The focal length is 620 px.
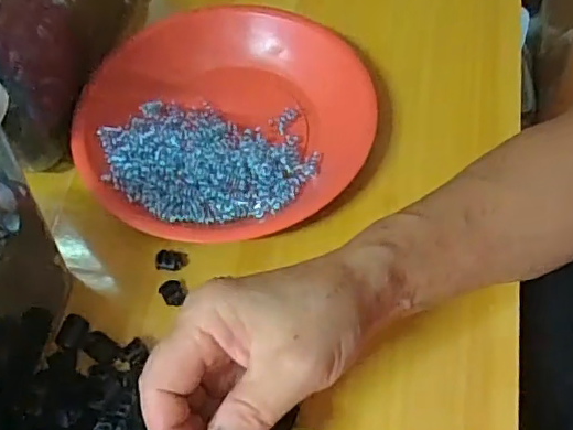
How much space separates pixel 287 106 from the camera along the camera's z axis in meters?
0.45

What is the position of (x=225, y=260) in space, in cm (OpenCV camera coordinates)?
(-3.8, 2.9, 39.0)

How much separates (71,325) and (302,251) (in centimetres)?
14.6

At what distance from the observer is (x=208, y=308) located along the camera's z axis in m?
0.25

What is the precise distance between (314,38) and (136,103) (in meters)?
0.14

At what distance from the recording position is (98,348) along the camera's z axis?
35.9 centimetres

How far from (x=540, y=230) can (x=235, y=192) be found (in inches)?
7.24

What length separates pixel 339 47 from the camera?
1.500 ft

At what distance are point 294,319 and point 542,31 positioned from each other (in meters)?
1.09

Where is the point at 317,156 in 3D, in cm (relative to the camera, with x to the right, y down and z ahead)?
(2.1, -3.8, 41.7)

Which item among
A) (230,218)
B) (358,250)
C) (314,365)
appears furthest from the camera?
(230,218)

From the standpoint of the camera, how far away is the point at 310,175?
40.9 centimetres

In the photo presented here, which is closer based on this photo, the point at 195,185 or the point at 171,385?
the point at 171,385

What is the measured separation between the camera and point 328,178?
0.40 metres

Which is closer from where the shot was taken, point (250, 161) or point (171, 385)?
point (171, 385)

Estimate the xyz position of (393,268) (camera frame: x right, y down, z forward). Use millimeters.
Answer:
(50, 25, 285)

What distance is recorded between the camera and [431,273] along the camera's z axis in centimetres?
30.0

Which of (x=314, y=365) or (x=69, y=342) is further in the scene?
(x=69, y=342)

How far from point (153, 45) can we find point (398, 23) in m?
0.22

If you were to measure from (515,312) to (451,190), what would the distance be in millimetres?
80

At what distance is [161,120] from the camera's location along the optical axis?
43.8 cm

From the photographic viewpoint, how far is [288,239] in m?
0.40

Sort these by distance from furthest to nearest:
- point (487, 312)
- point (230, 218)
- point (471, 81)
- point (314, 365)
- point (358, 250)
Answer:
point (471, 81)
point (230, 218)
point (487, 312)
point (358, 250)
point (314, 365)
